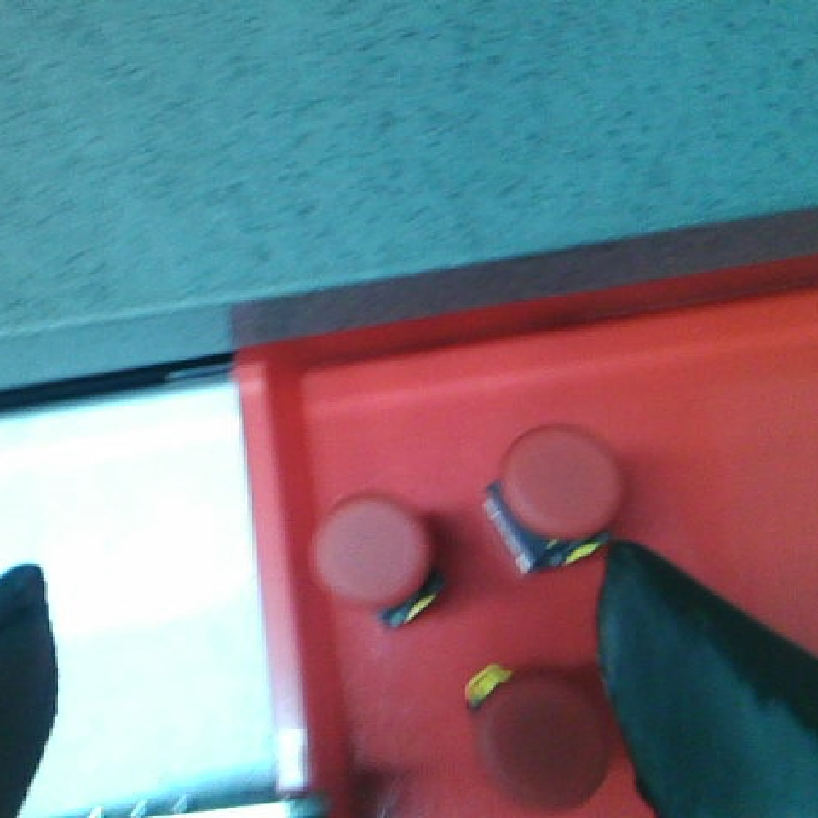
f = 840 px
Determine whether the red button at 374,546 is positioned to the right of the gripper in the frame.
Yes
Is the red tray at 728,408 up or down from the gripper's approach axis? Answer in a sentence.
In the end effector's frame, pointing straight at the red tray at 728,408 requires the gripper to move down.
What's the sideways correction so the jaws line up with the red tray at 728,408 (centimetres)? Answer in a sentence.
The horizontal offset in the image from the tool tip to the red tray at 728,408 is 16.0 cm right.
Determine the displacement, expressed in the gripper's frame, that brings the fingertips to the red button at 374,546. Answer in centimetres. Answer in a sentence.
The TCP reaches the red button at 374,546 after a tool-frame translation of 1.4 cm right, 6.8 cm down and 13.2 cm forward.
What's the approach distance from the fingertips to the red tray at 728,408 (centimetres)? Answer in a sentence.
Depth-wise, along the approach, the red tray at 728,408 lies in front of the fingers by 21.8 cm.
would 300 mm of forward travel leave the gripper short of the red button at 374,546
No
